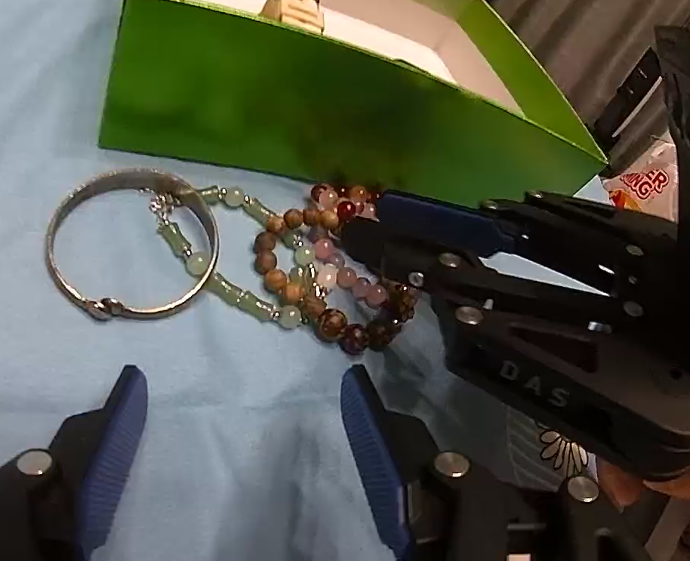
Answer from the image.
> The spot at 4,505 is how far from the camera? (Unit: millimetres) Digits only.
55
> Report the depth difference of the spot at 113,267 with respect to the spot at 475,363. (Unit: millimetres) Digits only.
29
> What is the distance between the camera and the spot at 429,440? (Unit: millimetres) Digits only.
91
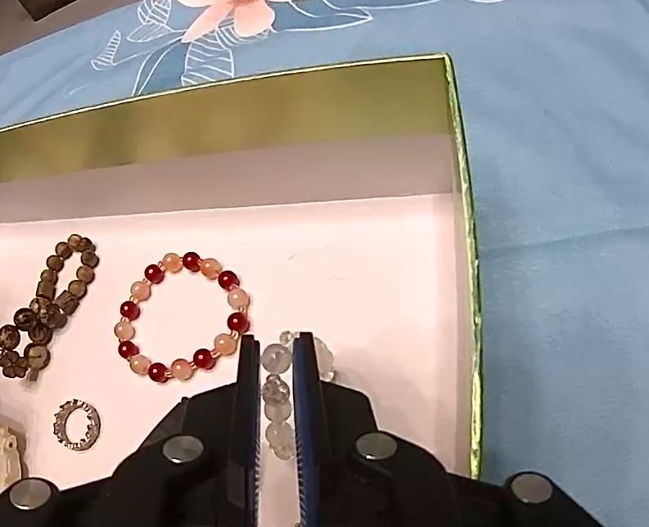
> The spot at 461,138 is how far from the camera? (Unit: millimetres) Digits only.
123
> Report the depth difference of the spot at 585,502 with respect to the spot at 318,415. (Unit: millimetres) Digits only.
47
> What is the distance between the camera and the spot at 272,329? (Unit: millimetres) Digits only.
190
